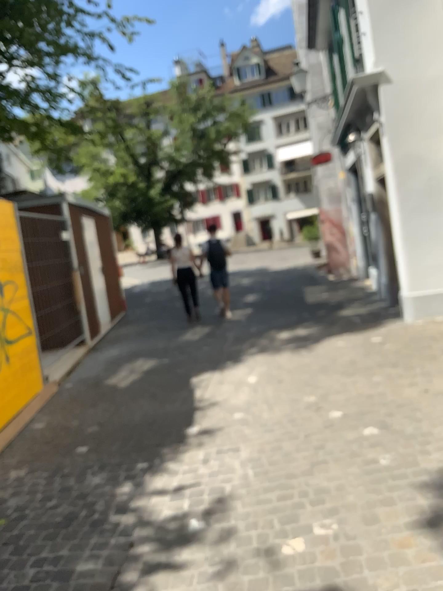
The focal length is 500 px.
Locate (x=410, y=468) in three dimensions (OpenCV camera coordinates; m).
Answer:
(1.00, 0.93, 2.66)

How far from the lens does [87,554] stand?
2.54 metres

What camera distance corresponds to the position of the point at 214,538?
8.05 feet

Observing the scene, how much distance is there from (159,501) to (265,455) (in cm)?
74

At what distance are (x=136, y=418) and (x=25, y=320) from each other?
5.12 feet

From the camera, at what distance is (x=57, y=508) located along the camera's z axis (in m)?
3.03

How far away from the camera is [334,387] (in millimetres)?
4191

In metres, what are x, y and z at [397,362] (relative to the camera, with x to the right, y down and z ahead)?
(1.57, 0.62, 4.49)

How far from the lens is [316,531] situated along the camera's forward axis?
231cm

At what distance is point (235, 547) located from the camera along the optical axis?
92.3 inches

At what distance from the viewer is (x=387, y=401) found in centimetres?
363

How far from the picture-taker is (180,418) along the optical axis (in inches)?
169

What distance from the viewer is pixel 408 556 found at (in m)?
2.02

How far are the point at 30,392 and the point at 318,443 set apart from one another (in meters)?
3.08

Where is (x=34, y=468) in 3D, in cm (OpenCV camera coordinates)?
(-136, 127, 362)

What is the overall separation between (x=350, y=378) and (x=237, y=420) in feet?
3.57
